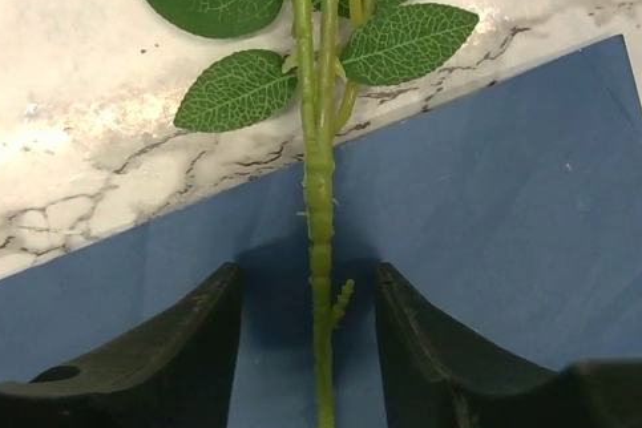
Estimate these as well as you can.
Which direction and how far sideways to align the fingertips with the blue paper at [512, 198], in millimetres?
right 61 millimetres
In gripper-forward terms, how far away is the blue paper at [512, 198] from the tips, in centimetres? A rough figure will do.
2 centimetres
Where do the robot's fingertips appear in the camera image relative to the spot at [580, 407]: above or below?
above
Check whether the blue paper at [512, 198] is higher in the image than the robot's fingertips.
yes
